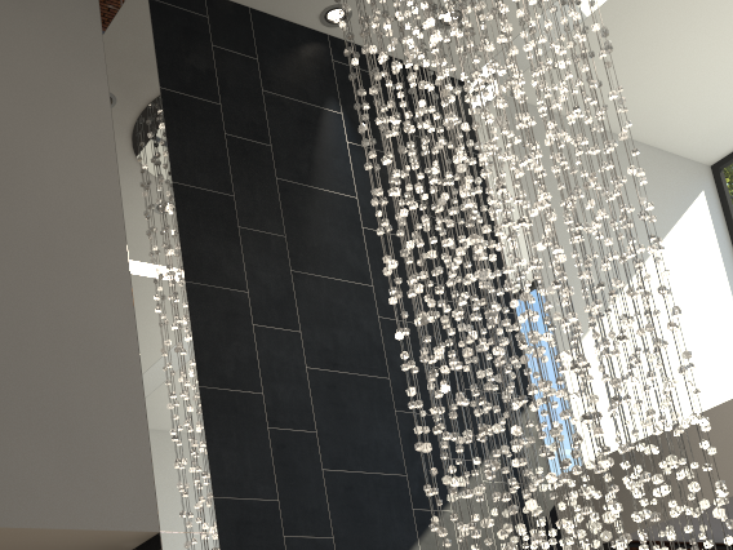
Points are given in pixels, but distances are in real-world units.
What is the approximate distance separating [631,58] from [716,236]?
5.84ft

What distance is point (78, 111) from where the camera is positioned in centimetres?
563

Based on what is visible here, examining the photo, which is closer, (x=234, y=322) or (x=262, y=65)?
(x=234, y=322)

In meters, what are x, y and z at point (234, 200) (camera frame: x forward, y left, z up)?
(6.00, 0.69, 0.37)

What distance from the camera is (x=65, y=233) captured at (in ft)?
17.2

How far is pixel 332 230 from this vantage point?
6.35 m

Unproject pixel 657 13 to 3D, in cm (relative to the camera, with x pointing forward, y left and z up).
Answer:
(753, -178, 155)

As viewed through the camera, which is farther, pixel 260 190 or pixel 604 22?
pixel 604 22

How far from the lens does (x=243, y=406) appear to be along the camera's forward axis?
5.40m

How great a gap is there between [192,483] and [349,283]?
65.7 inches

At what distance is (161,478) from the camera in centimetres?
492

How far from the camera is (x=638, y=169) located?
5.28m

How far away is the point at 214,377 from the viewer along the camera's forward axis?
537 cm

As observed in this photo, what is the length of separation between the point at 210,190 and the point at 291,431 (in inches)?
52.7

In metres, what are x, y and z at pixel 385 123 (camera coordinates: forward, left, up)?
(5.80, -0.08, 0.72)

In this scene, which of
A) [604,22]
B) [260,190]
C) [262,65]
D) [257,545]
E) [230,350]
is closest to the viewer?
[257,545]

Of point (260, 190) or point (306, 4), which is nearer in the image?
point (260, 190)

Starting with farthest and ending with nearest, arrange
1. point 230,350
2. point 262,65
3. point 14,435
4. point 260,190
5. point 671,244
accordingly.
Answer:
1. point 671,244
2. point 262,65
3. point 260,190
4. point 230,350
5. point 14,435

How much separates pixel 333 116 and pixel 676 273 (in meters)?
3.01

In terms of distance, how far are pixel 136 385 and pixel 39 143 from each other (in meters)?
1.24

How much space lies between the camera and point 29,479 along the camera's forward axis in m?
4.52

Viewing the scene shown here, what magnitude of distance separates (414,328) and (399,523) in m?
1.22

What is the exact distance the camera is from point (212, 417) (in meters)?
5.25
